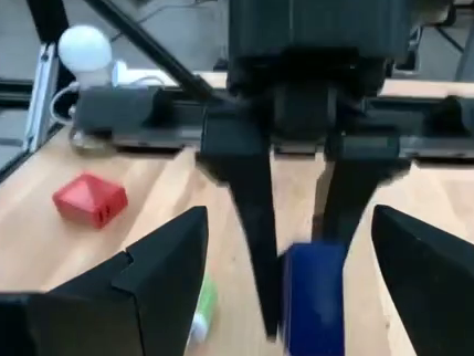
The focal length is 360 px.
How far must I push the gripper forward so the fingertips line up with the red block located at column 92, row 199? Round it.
approximately 22 centimetres
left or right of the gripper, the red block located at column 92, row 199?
left
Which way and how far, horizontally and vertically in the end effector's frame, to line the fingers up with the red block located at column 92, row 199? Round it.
left by 17 centimetres, then down by 11 centimetres
